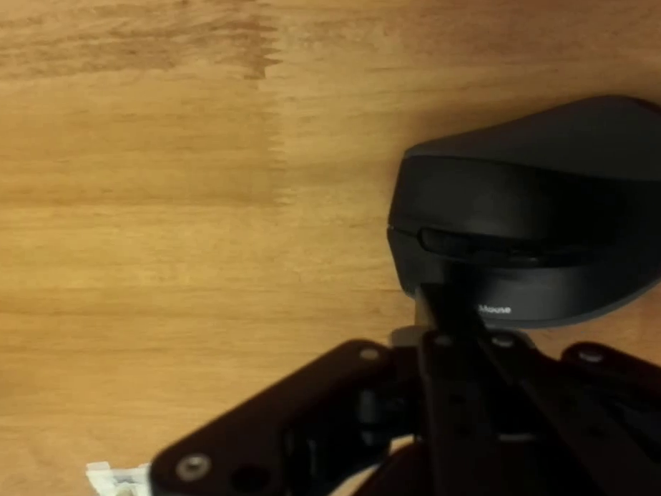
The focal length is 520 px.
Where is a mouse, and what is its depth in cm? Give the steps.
Location: (555, 204)
Opposite edges: (529, 115), (585, 320)
Size in pixels = √((585 - 529)² + (320 - 115)²) = 213 px
True size ≈ 6.5 cm
Depth = focal length × true size / size in pixels = 520 × 6.5 / 213 = 15.9 cm
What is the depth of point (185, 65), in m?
0.17
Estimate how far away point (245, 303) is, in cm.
21.3
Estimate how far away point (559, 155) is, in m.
0.15
